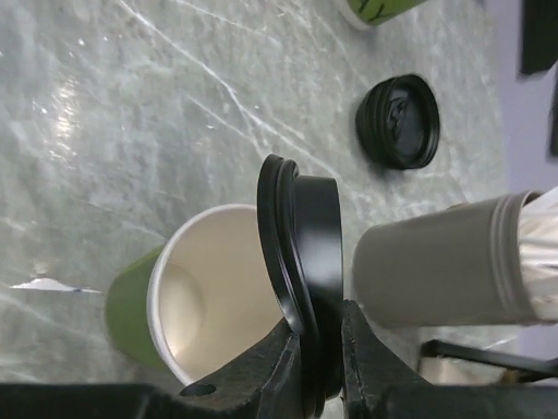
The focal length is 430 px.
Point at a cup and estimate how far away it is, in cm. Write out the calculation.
Pixel: (443, 268)
Edge pixels: (443, 211), (447, 324)
Apparent span = √((447 − 443)² + (324 − 211)²) = 113 px
Actual span ≈ 9.6 cm
Depth = focal length × actual span / apparent span = 430 × 9.6 / 113 = 36.5 cm
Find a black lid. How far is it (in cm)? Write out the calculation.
Pixel: (300, 223)
Edge pixels: (273, 287), (342, 284)
Apparent span = √((342 − 273)² + (287 − 284)²) = 69 px
Actual span ≈ 1.9 cm
Depth = focal length × actual span / apparent span = 430 × 1.9 / 69 = 11.8 cm
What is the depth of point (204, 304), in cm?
29.3
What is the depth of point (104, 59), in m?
0.266
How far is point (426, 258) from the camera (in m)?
0.350
